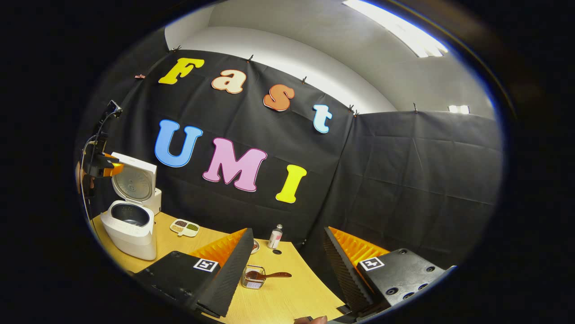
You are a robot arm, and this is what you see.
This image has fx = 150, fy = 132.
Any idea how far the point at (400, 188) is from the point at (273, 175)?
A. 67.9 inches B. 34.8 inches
B
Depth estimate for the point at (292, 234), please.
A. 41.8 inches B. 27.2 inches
A
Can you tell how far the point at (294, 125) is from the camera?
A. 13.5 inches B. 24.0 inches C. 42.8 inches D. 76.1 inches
C
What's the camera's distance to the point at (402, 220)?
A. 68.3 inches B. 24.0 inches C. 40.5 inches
B
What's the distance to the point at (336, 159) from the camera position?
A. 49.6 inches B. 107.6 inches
A
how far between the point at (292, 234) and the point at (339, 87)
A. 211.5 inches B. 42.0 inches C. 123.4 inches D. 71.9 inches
D
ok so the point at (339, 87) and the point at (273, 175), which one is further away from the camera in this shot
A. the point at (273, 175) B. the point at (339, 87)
B
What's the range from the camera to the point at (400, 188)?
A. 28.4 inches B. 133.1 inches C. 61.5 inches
A
